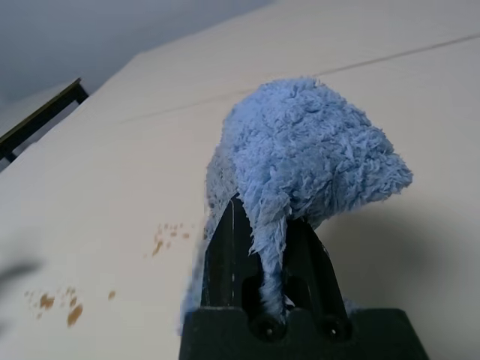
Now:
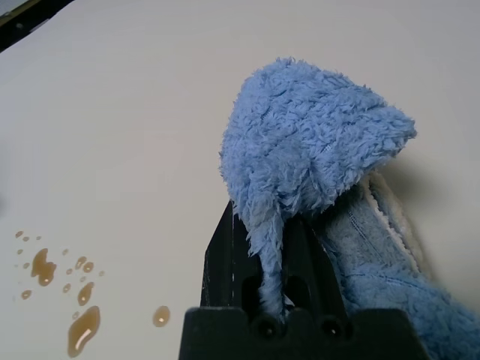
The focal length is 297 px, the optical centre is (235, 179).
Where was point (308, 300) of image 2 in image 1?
on the gripper
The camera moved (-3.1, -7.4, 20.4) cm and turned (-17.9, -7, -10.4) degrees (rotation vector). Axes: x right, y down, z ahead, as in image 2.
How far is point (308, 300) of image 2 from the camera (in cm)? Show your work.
In image 1: it moves with the camera, so can't triangulate
Depth by eye ≈ 7.6 cm
